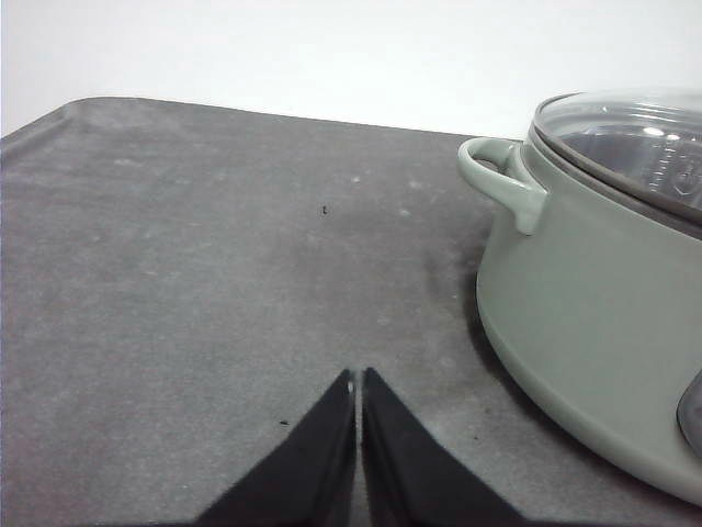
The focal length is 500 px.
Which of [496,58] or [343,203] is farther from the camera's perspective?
[496,58]

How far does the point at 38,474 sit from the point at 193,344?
0.330 feet

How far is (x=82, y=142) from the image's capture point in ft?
1.788

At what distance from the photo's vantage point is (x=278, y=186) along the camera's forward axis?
50.7 cm

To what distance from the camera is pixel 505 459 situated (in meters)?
0.254

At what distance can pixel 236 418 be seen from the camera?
0.845 ft

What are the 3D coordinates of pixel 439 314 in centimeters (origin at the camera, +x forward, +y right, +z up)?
(35.3, 5.3, -3.7)

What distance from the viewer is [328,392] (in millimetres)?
95

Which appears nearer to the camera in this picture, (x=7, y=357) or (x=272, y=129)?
(x=7, y=357)

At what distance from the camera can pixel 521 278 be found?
0.258m

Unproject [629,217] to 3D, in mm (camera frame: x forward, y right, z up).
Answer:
(200, 105, 18)

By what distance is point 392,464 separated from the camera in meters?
0.073

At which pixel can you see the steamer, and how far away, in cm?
(599,298), 21.5 cm

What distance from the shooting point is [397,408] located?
89 millimetres

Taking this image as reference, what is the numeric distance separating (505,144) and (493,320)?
4.08 inches

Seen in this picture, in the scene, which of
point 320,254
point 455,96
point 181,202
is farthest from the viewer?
point 455,96

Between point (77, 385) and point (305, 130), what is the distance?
1.565ft

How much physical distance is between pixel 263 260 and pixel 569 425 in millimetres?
241
